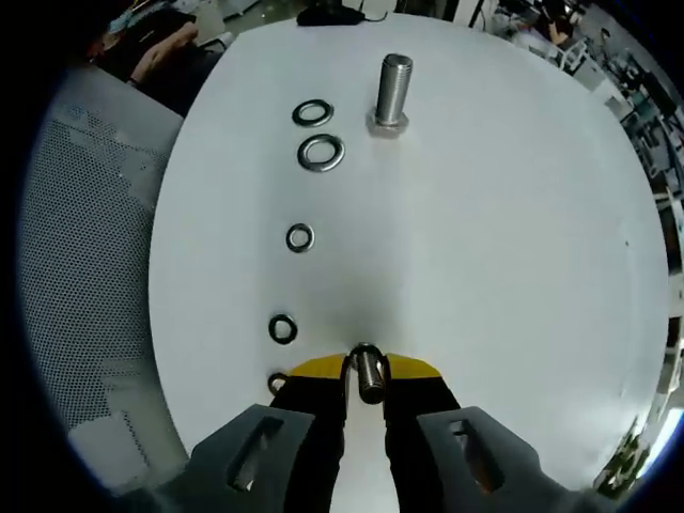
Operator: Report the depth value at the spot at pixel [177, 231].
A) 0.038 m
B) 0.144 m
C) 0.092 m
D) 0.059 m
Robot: B) 0.144 m
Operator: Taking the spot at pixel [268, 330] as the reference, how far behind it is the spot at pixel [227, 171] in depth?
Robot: 0.023 m.
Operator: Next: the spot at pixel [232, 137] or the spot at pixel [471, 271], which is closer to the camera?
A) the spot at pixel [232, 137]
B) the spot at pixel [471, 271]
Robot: B) the spot at pixel [471, 271]
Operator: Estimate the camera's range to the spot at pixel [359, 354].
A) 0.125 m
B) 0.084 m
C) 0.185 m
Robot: A) 0.125 m
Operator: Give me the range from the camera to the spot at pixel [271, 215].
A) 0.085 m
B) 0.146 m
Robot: B) 0.146 m
